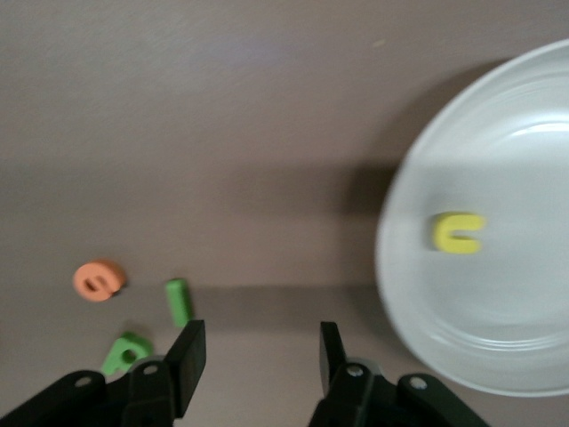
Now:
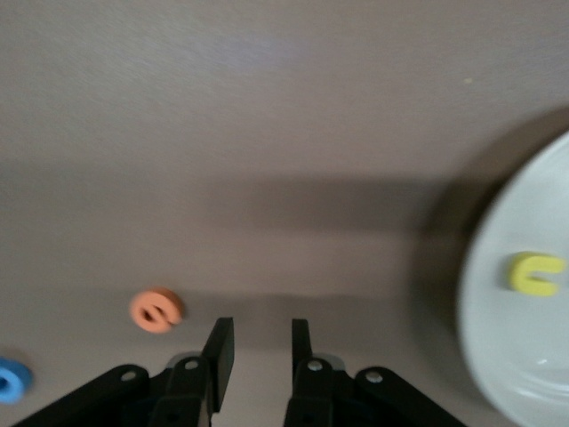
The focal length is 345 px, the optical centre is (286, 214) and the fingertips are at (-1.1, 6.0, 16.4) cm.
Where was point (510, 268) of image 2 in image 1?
[433, 229]
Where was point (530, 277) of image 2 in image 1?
[452, 236]
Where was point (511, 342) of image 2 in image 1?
[440, 300]
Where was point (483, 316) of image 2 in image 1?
[409, 276]
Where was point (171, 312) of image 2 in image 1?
[112, 282]
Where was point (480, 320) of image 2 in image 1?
[409, 281]
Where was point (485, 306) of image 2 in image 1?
[414, 266]
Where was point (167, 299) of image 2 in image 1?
[110, 270]
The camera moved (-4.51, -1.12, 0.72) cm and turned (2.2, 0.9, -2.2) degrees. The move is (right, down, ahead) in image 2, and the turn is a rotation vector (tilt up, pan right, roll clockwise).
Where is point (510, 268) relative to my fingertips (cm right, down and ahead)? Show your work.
In image 1: (433, 229)
Lens distortion: small
With the camera's turn undone = (433, 229) rotated by (-2.2, -0.9, 2.2) degrees = (426, 248)
Parallax in x = 426 - 510 = -84 px
Pixels from centre = 426 - 286 = 140 px
Depth = (focal length · move right - pixels from centre · move ahead) / parallax = (345 · (-4.51) - 140 · 0.72) / (-84) = (-1555.95 - 100.8) / (-84) = -1656.75 / (-84) = 19.7 cm
Right of the camera = (x - centre x) · depth / focal length = (510 - 286) · 19.7 / 345 = 12.8 cm
Down from the camera = (y - centre y) · depth / focal length = (268 - 214) · 19.7 / 345 = 3.1 cm
Offset = (right, down, depth) - fingertips = (12.8, 3.1, 19.7) - (-1.1, 6.0, 16.4) = (13.9, -2.9, 3.3) cm
If I closed now, would that point be between the fingertips? no
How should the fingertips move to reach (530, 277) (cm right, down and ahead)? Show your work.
In image 1: (452, 236)
Lens distortion: small
With the camera's turn undone = (452, 236) rotated by (-2.2, -0.9, 2.2) degrees = (445, 255)
Parallax in x = 445 - 530 = -85 px
Pixels from centre = 445 - 286 = 159 px
Depth = (focal length · move right - pixels from centre · move ahead) / parallax = (345 · (-4.51) - 159 · 0.72) / (-85) = (-1555.95 - 114.48) / (-85) = -1670.43 / (-85) = 19.7 cm
Right of the camera = (x - centre x) · depth / focal length = (530 - 286) · 19.7 / 345 = 13.9 cm
Down from the camera = (y - centre y) · depth / focal length = (277 - 214) · 19.7 / 345 = 3.6 cm
Offset = (right, down, depth) - fingertips = (13.9, 3.6, 19.7) - (-1.1, 6.0, 16.4) = (15.0, -2.4, 3.3) cm
If I closed now, would that point be between the fingertips? no
